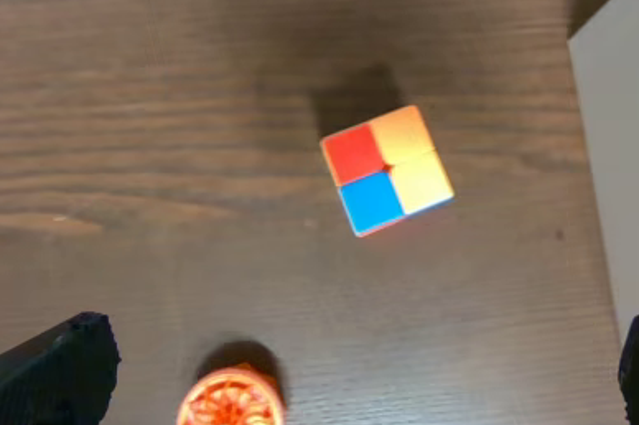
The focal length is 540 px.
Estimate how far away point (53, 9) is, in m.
0.32
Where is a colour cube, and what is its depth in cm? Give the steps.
Position in the image: (382, 160)
Opposite edges: (338, 188), (435, 150)
Span in pixels = sqrt((435 - 338)^2 + (188 - 150)^2) = 104 px
Real span: about 5.0 cm
Depth = focal length * real span / span in pixels = 540 * 5.0 / 104 = 26.0 cm
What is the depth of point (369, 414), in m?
0.28
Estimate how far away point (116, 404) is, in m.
0.28
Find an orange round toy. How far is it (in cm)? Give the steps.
Position in the image: (229, 419)
Opposite edges: (180, 406), (282, 406)
Span in pixels = 282 - 180 = 102 px
Real span: about 5.0 cm
Depth = focal length * real span / span in pixels = 540 * 5.0 / 102 = 26.5 cm
